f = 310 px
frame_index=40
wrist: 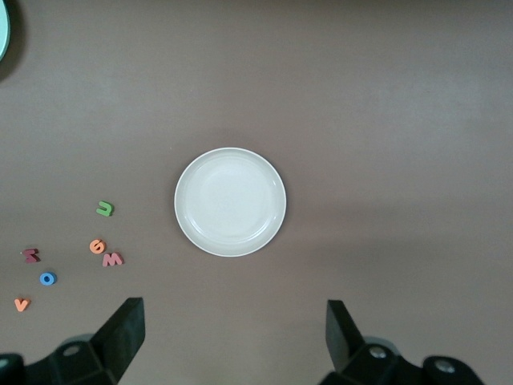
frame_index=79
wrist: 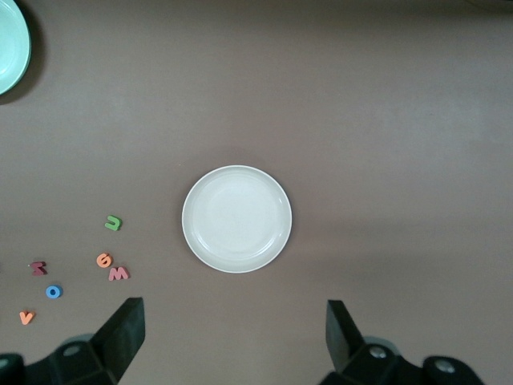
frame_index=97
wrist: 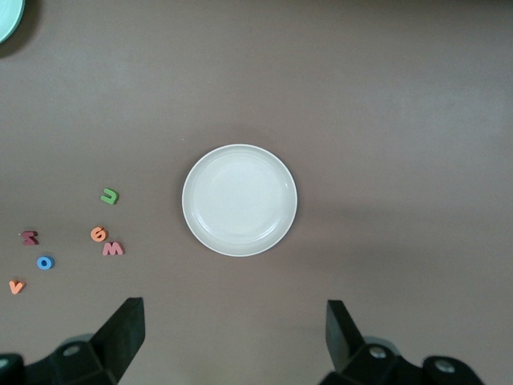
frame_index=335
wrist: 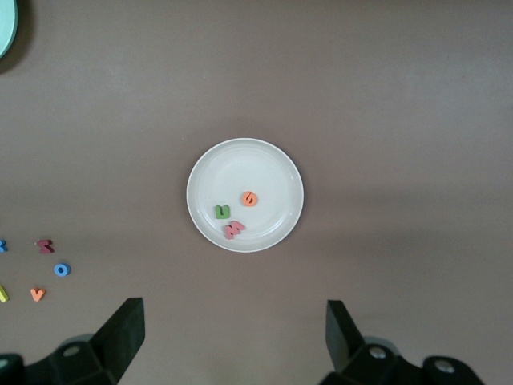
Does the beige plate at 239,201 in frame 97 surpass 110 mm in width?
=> yes
